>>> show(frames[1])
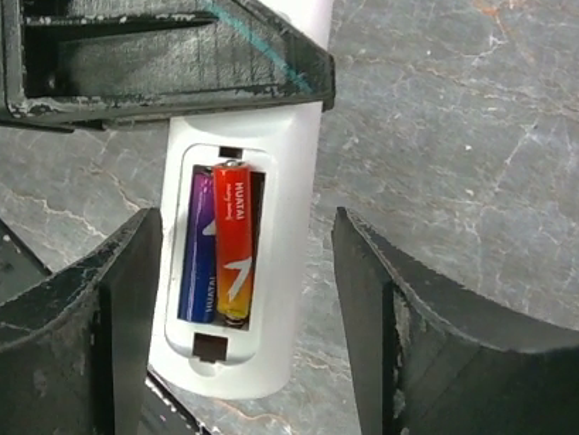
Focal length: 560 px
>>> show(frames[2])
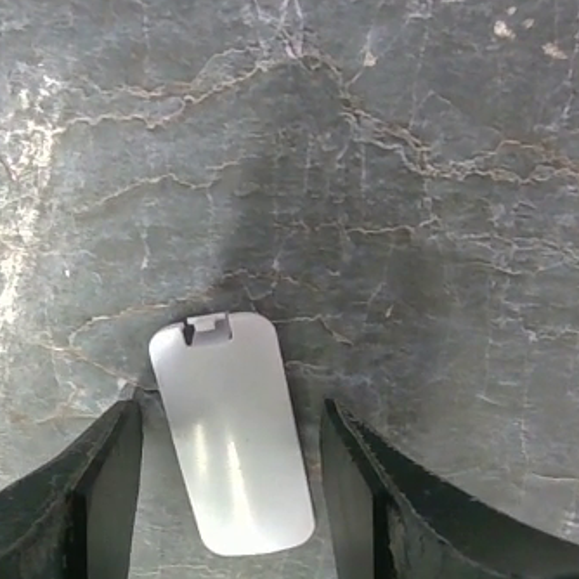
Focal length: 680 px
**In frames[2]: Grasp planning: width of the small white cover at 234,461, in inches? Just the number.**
1.1

